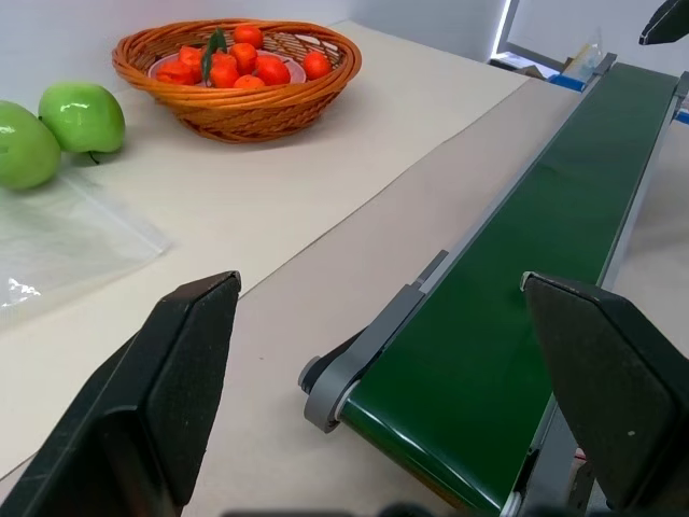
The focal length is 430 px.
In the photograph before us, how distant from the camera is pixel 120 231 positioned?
0.351 m

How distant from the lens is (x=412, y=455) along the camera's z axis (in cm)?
17.6

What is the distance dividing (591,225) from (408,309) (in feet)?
0.533

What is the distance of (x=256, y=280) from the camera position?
32.7 centimetres

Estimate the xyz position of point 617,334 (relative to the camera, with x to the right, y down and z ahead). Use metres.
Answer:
(0.046, 0.012, 0.070)

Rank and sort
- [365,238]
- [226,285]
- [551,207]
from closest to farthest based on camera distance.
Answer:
[226,285], [551,207], [365,238]

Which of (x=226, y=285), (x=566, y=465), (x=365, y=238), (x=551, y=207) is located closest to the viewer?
(x=226, y=285)

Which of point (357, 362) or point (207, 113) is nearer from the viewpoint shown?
point (357, 362)

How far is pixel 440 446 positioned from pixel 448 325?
6.4 cm

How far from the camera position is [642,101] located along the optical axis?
1.565ft

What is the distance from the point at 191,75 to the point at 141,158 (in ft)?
0.394

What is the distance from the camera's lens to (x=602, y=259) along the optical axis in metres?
0.268

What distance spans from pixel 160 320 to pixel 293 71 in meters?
0.510

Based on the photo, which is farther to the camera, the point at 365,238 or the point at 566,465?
the point at 365,238

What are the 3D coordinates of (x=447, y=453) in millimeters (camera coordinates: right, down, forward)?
(43, 79, 173)

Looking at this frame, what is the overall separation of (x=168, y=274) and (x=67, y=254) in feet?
0.267

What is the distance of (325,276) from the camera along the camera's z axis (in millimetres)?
336

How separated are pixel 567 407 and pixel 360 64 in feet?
1.523

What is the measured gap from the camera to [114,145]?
1.343 feet

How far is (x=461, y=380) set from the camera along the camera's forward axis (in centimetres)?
19.6

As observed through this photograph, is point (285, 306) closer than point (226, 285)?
No

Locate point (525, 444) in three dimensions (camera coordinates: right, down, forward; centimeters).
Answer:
(7.6, 7.6, 17.5)

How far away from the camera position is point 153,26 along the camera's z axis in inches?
21.22
